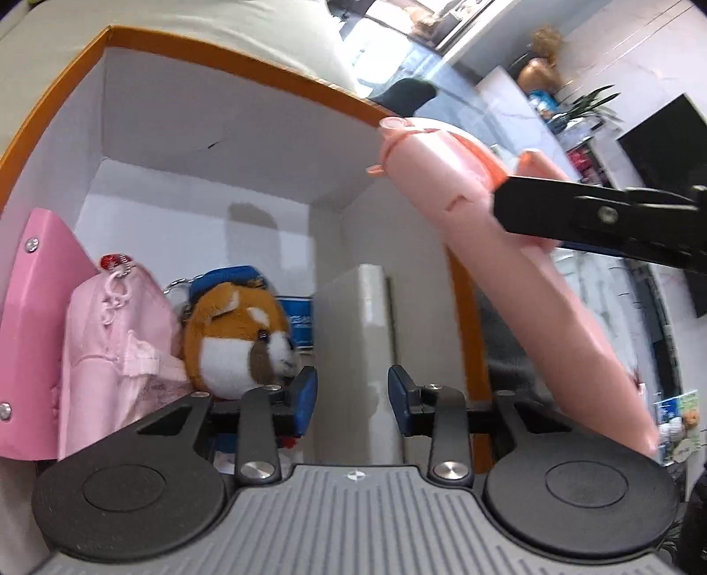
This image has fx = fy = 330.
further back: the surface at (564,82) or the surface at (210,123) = The surface at (564,82).
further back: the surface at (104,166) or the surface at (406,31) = The surface at (406,31).
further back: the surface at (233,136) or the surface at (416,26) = The surface at (416,26).
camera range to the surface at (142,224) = 0.160 m.
